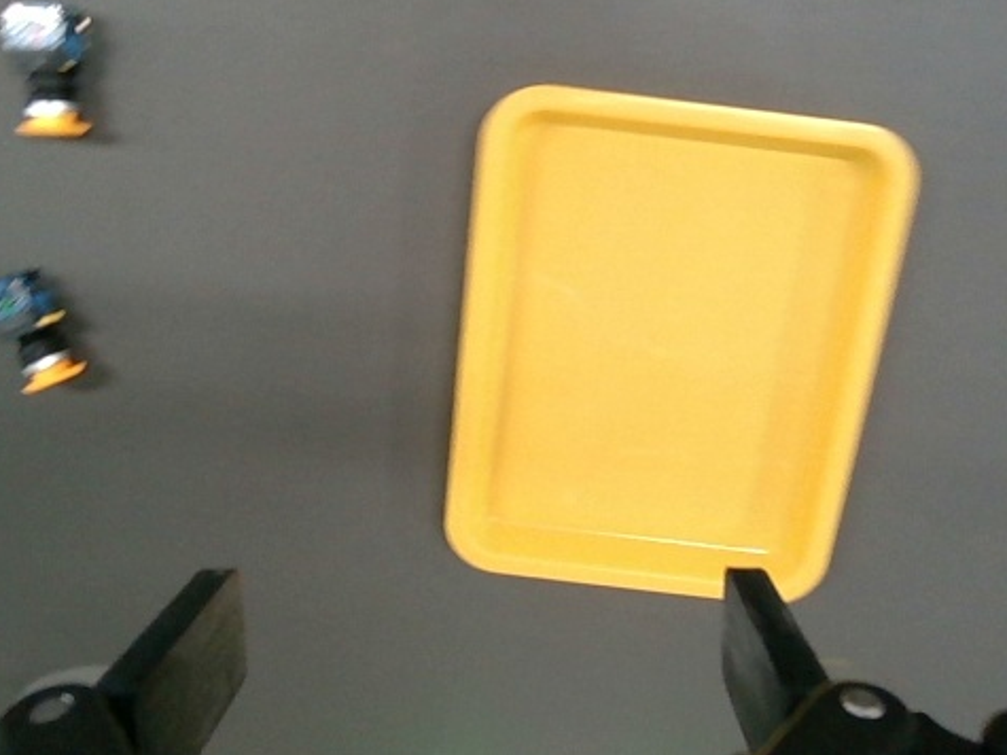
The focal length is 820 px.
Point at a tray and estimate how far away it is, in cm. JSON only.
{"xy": [681, 264], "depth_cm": 54.1}
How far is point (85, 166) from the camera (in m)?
0.545
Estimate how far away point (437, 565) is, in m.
0.609
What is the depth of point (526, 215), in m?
0.535
